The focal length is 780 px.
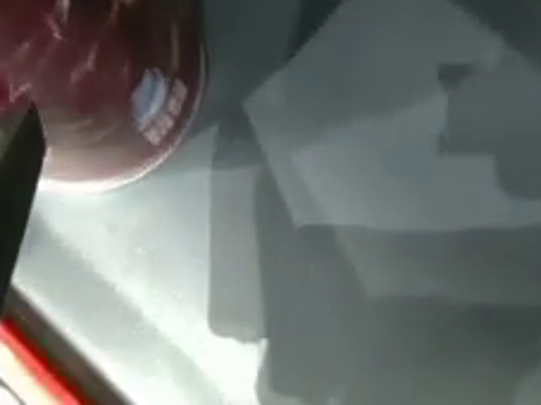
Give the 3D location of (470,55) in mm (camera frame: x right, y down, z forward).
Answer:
(60, -44, 229)

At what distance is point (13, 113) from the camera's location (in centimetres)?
12.2

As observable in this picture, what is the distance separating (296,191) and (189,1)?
6.6 centimetres

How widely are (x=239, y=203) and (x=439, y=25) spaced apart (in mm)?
81

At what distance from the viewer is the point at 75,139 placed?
0.17 meters

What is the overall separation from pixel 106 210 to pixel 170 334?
0.04 meters

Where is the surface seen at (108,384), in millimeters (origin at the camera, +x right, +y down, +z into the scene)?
(-45, 51, 223)

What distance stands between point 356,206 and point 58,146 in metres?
0.09

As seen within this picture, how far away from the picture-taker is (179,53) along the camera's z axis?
205 mm

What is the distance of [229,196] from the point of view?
0.746 ft

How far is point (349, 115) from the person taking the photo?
22.8cm

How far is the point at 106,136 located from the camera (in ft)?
0.61

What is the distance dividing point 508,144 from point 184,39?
0.10 metres

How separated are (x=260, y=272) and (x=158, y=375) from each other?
4.0 cm

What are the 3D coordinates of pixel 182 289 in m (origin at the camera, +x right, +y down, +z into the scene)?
(-0.025, 0.025, 0.226)

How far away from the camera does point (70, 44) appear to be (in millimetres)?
145

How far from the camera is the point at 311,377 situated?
8.60 inches

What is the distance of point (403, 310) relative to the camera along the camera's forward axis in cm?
21.9
